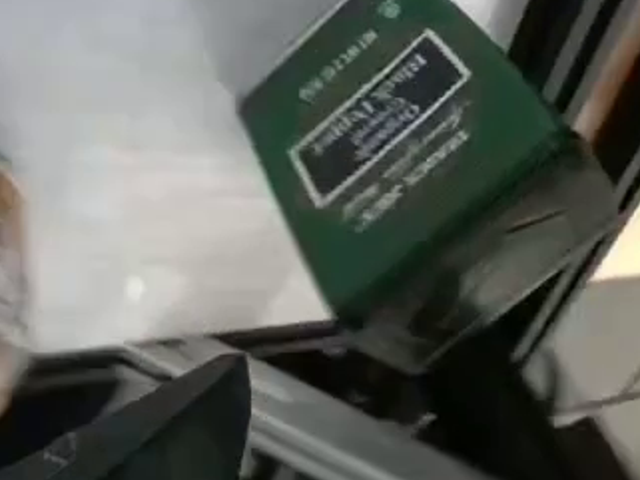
I'd like the distance from the camera to the surface at x=50, y=168. Give it in centimetres. Answer in a sentence. The surface at x=50, y=168 has a depth from the camera of 18.4 cm.
Looking at this photo, what's the depth of the surface at x=68, y=385? Give it in centimetres. Answer in a sentence. The z-distance from the camera to the surface at x=68, y=385 is 23.0 cm.
From this vantage point, how far off is the green tin located at x=427, y=152? Give it in centimetres. Answer in a sentence. The green tin located at x=427, y=152 lies at roughly 14.3 cm from the camera.
Report the depth value at the surface at x=244, y=62. Give it in centimetres. Answer in a sentence. The camera's distance to the surface at x=244, y=62 comes out to 18.1 cm.
Work out whether the surface at x=427, y=104 or the surface at x=140, y=299 is the more distant one. Answer in a sentence. Out of the surface at x=427, y=104 and the surface at x=140, y=299, the one further from the camera is the surface at x=140, y=299.
Please give distance of the surface at x=68, y=385 from the green tin located at x=427, y=152. Give it in centimetres. Answer in a sentence. The distance from the surface at x=68, y=385 to the green tin located at x=427, y=152 is 15.4 cm.
